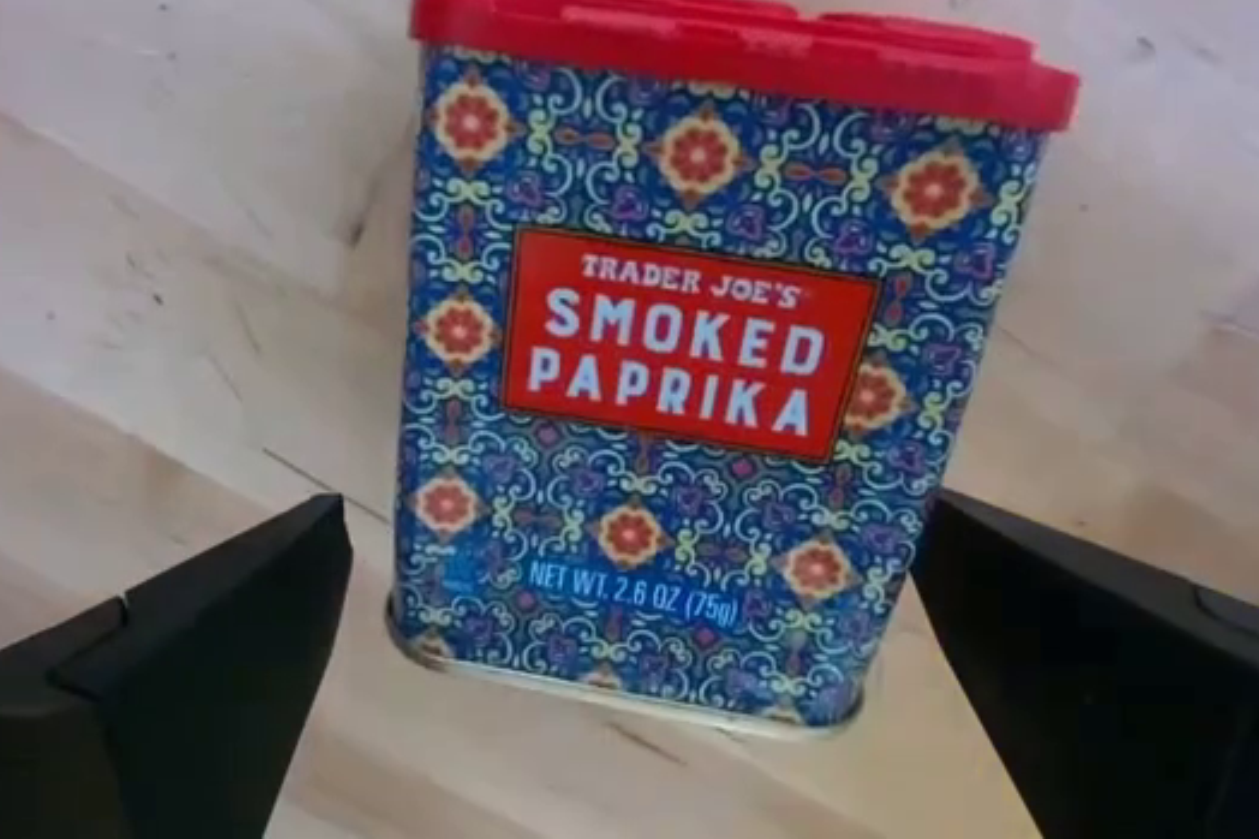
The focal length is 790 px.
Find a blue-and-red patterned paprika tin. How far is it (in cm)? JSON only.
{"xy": [726, 176], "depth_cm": 7.6}
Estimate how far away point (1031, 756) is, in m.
0.090
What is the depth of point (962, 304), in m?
0.078
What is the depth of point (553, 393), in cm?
8.8
